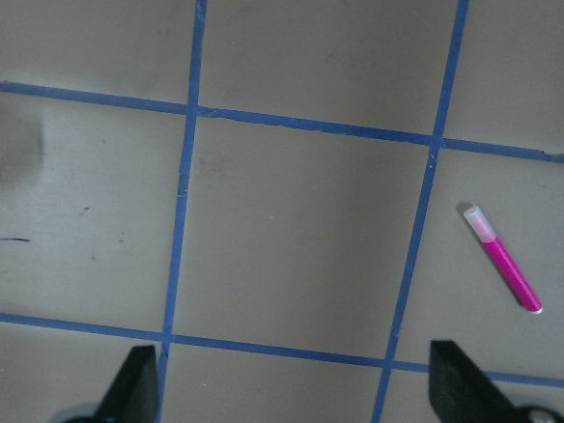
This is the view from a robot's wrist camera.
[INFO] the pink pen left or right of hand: right
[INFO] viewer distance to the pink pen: 451 mm
